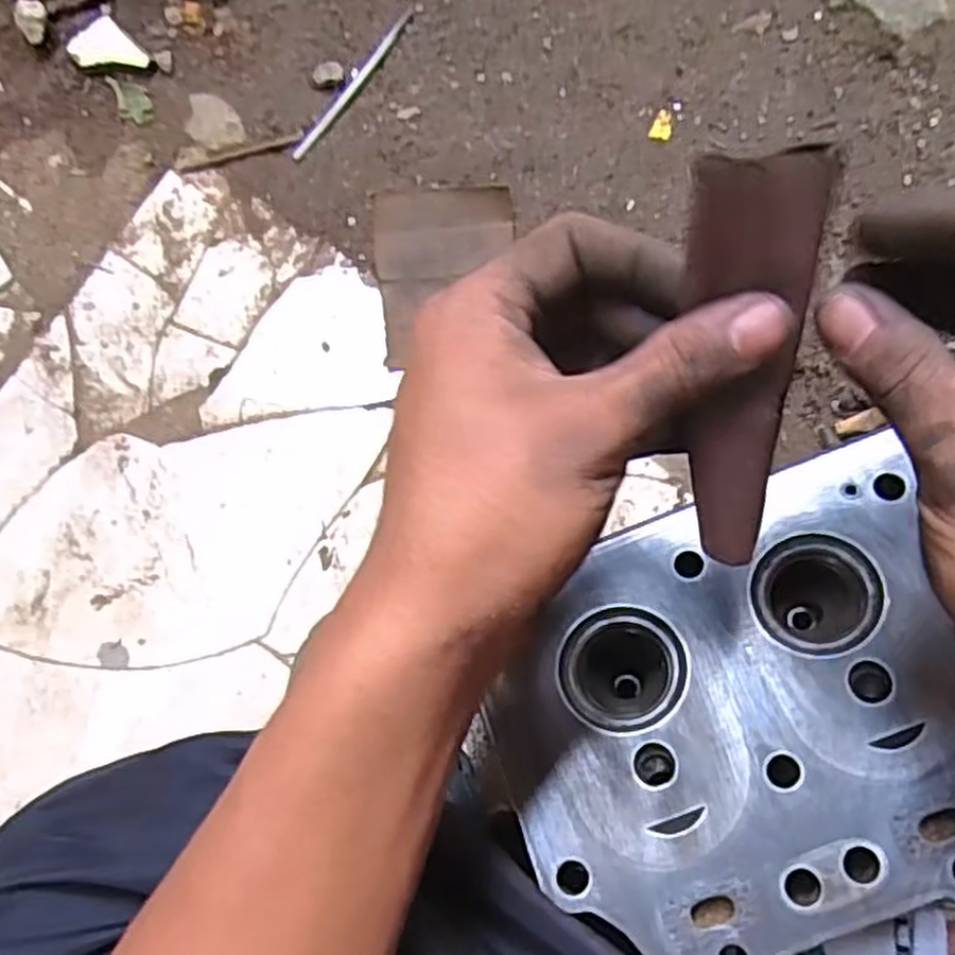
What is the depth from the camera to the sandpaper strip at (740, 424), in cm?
23.7
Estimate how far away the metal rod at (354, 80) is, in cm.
46.8
